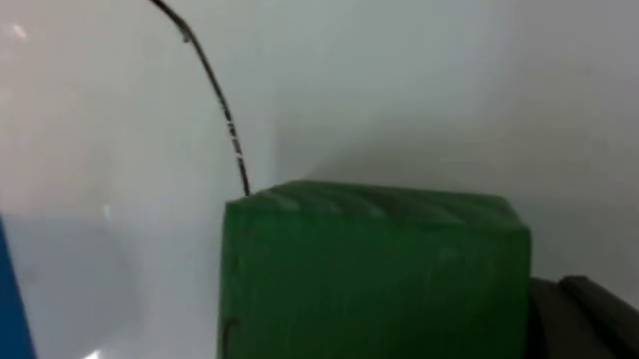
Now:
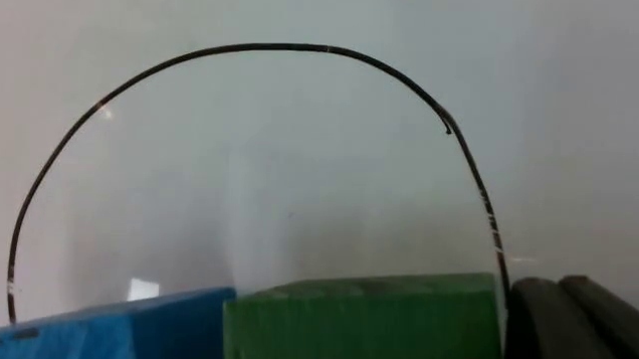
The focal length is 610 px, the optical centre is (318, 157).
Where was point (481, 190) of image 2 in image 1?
[220, 97]
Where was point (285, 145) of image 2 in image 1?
[30, 65]
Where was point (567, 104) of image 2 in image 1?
[293, 3]
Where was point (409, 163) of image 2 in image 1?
[151, 75]
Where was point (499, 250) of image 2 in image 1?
[240, 156]
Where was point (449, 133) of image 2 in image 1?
[186, 41]
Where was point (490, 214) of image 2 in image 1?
[229, 121]
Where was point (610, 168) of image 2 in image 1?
[334, 66]
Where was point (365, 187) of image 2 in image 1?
[111, 103]
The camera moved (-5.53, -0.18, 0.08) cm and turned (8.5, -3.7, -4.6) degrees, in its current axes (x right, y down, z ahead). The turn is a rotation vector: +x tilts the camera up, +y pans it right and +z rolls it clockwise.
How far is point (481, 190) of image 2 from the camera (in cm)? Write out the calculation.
In image 1: (220, 97)
Lens distortion: small
Corrected for the turn = (220, 97) rotated by (-8.5, 3.7, 4.6) degrees = (262, 182)
Parallax in x = 262 − 481 = -219 px
Pixels from centre = 262 − 318 = -56 px
Depth = (focal length × move right − pixels from centre × move ahead) ÷ parallax = (610 × (-5.53) − (-56) × 0.08) ÷ (-219) = (-3373.3 − (-4.48)) ÷ (-219) = -3368.82 ÷ (-219) = 15.4 cm
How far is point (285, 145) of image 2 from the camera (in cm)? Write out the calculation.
In image 1: (30, 65)
Lens distortion: small
Corrected for the turn = (30, 65) rotated by (-8.5, 3.7, 4.6) degrees = (85, 137)
Parallax in x = 85 − 285 = -200 px
Pixels from centre = 85 − 318 = -233 px
Depth = (focal length × move right − pixels from centre × move ahead) ÷ parallax = (610 × (-5.53) − (-233) × 0.08) ÷ (-200) = (-3373.3 − (-18.64)) ÷ (-200) = -3354.66 ÷ (-200) = 16.8 cm
